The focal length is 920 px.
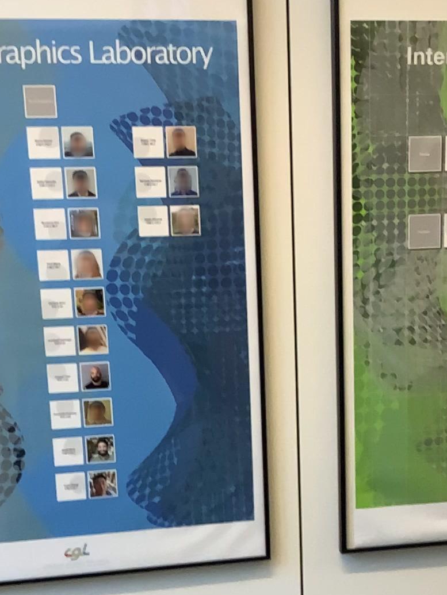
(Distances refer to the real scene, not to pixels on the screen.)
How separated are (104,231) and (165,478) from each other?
56 centimetres

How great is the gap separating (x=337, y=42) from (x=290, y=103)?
0.53 ft

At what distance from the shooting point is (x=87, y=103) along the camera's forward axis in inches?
77.6

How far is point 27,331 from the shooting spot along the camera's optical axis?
200 centimetres

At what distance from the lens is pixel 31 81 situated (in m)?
1.96

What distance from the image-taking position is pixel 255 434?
208cm

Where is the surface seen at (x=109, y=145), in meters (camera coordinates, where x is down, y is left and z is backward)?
(-0.31, 0.24, -1.98)

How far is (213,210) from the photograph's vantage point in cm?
202

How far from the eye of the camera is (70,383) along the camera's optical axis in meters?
2.02

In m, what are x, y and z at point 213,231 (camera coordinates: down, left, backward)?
(-0.14, 0.02, -2.03)

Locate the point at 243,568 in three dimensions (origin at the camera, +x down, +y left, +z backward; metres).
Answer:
(0.64, -0.04, -2.14)

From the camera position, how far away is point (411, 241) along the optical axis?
81.2 inches

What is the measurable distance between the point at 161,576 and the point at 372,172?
1046 millimetres

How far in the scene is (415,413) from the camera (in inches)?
82.9

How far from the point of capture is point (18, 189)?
1.97 meters
